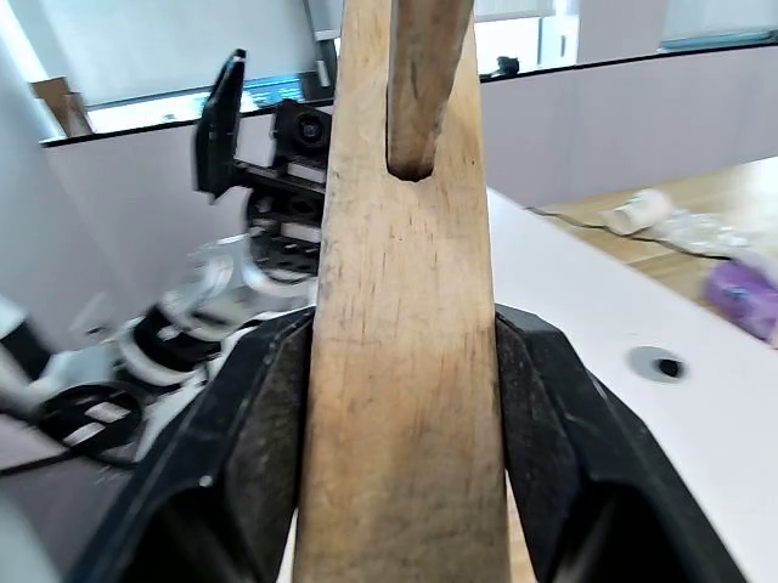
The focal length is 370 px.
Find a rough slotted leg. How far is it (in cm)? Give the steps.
Pixel: (401, 243)
Edge pixels: (319, 291), (492, 291)
Size in pixels = 492 − 319 = 173 px
Real size ≈ 4.0 cm
Depth = focal length × real size / size in pixels = 370 × 4.0 / 173 = 8.6 cm
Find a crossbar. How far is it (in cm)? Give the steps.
Pixel: (426, 72)
Edge pixels: (387, 87), (451, 91)
Size in pixels = √((451 − 387)² + (91 − 87)²) = 64 px
Real size ≈ 1.3 cm
Depth = focal length × real size / size in pixels = 370 × 1.3 / 64 = 7.5 cm
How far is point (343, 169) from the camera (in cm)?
9.2
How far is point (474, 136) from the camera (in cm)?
9.8
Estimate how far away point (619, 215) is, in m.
0.729
